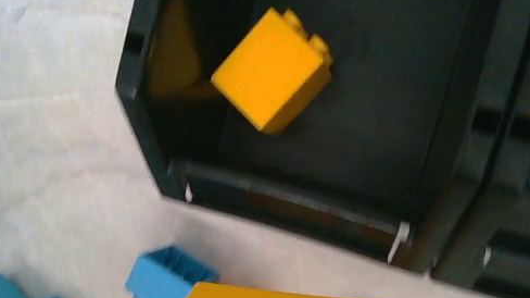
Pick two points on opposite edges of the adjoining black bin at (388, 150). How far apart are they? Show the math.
True span ≈ 12.0 cm
Opposite edges: (135, 2), (502, 112)
Span in pixels = √((502 - 135)² + (112 - 2)²) = 383 px
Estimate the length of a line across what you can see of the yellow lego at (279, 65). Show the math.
True span ≈ 4.1 cm
Opposite edges: (239, 110), (307, 36)
Span in pixels = √((307 - 239)² + (110 - 36)²) = 100 px
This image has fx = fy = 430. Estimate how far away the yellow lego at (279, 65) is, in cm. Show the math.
Distance = focal length · true span / span in pixels = 430 · 4.1 / 100 = 17.6 cm
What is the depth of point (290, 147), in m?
0.210
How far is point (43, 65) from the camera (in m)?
0.241
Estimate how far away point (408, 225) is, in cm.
15.8
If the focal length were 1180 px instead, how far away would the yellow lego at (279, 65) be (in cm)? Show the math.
Distance = focal length · true span / span in pixels = 1180 · 4.1 / 100 = 48.4 cm
